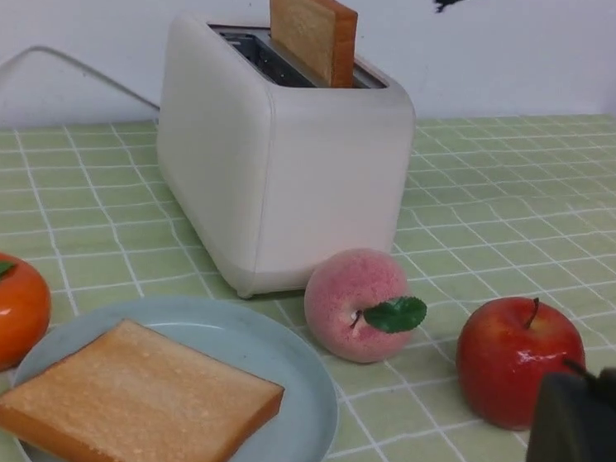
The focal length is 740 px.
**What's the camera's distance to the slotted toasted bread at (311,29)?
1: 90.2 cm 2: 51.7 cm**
2

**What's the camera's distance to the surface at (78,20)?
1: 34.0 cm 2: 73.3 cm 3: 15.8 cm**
2

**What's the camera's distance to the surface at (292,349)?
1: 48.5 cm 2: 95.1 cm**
1

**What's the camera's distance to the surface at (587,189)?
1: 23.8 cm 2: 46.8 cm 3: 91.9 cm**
3

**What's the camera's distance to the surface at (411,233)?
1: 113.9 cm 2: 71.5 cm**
2

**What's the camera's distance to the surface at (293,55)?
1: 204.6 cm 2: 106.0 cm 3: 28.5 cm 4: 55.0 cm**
4

